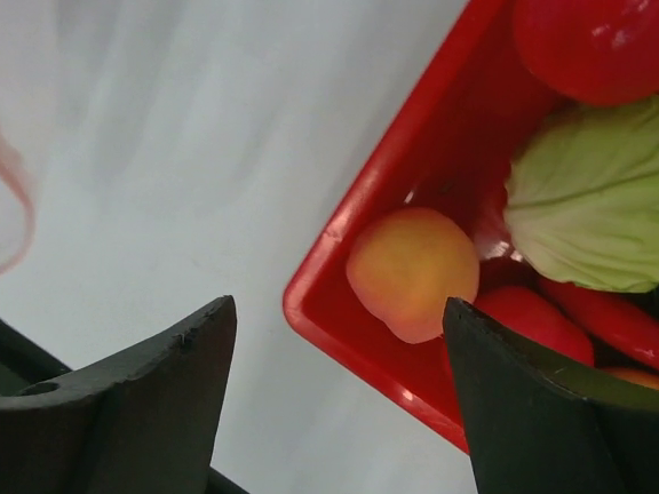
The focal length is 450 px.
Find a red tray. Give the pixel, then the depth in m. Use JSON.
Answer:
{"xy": [349, 239], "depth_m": 0.234}

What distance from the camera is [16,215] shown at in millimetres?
386

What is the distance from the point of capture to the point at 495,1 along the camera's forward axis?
19.1 cm

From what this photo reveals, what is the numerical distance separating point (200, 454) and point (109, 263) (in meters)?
0.301

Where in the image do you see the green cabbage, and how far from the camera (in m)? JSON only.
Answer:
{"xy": [612, 200], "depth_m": 0.182}

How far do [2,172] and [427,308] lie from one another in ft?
1.225

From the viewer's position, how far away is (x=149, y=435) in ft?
0.271

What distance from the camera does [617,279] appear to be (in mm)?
199

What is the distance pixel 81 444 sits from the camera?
6.2 centimetres

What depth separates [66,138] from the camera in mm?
356

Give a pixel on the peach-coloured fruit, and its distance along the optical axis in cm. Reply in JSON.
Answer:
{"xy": [412, 272], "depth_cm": 22.6}

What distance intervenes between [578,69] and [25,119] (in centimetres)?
39.5

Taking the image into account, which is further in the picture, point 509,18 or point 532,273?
point 532,273

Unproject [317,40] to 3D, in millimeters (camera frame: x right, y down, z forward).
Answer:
(-8, -134, 287)

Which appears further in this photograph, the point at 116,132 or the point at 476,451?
the point at 116,132

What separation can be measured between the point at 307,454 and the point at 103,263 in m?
0.230

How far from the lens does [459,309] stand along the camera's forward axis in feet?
0.418

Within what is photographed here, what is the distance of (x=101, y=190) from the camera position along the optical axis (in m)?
0.356

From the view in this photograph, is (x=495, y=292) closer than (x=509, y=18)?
No

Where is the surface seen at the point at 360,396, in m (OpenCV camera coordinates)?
(0.023, 0.112, 0.332)
